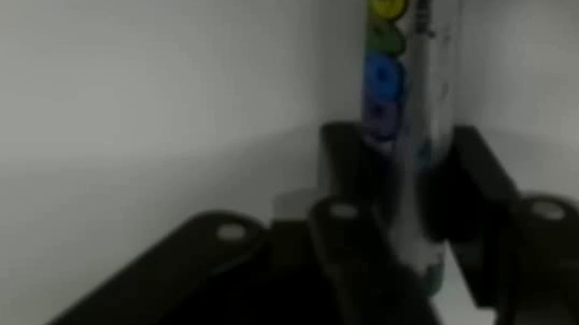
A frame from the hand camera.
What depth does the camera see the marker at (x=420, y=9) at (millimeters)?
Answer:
142 mm.
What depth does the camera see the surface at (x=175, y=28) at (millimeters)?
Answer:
160 mm.
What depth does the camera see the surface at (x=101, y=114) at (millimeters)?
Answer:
168 mm.
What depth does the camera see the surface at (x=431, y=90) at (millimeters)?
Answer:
148 mm.
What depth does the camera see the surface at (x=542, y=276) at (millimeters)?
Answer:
113 mm.
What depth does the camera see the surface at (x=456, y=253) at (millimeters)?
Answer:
161 mm.
